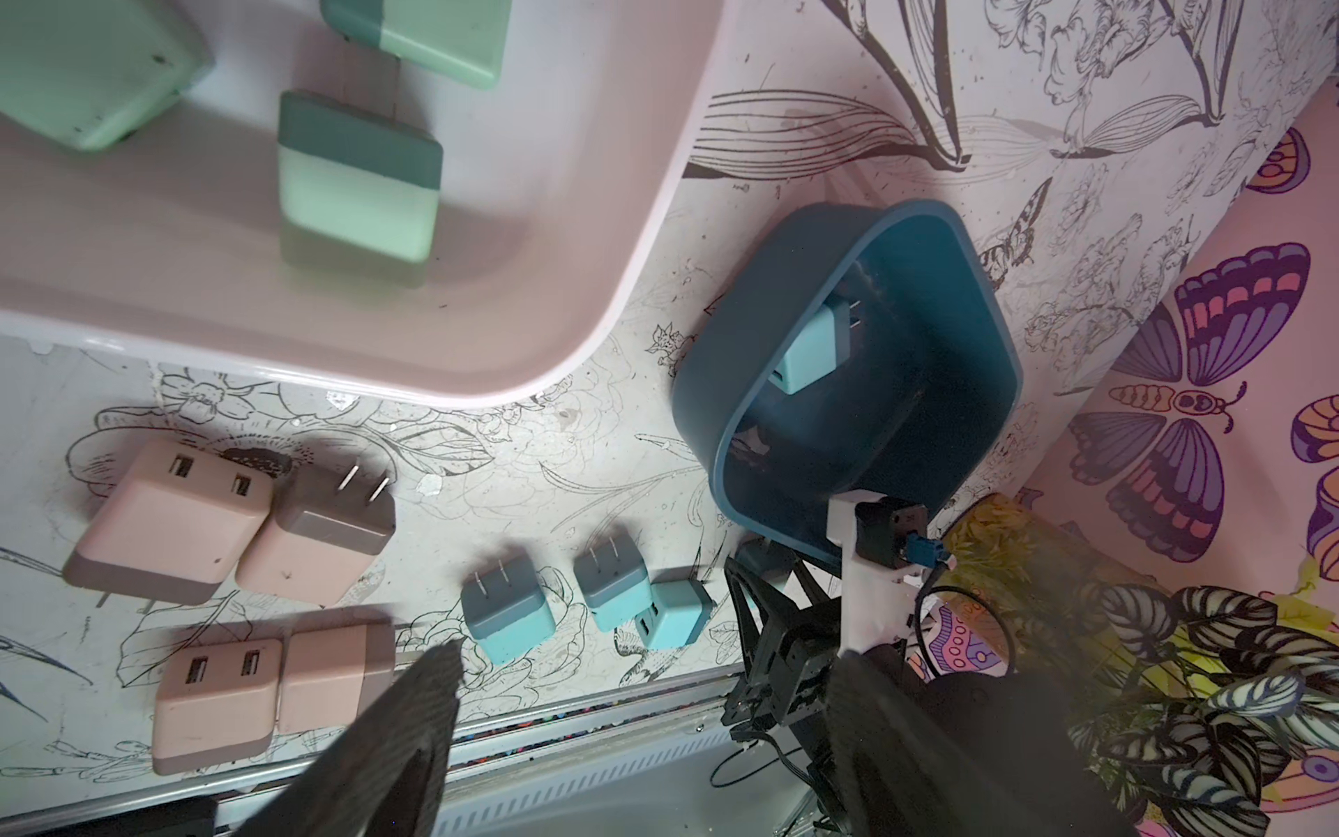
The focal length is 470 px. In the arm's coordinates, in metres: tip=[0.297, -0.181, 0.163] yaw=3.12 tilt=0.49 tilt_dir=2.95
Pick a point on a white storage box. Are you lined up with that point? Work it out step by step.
White storage box: pixel (580, 349)
Going straight down, the gripper lands at: (487, 365)
Offset right in the picture: about 0.020 m
Offset up in the picture: about 0.030 m
Picture right, in the arm's axes = (cos(yaw), sin(yaw)) = (cos(3.12), sin(3.12)) = (-1.000, 0.022)
Picture up, in the arm's axes = (-sin(yaw), cos(yaw)) = (-0.022, -1.000)
Move = offset right * picture right + offset up * picture up = 0.020 * (-1.000, 0.022) + 0.030 * (-0.022, -1.000) = (-0.021, -0.030) m
Target = tip + move = (0.297, -0.181) + (-0.021, -0.030) = (0.276, -0.211) m
Distance to move = sqrt((-0.021)^2 + (-0.030)^2) = 0.037 m
Lined up (within 0.02 m)? 0.037 >= 0.02, so no
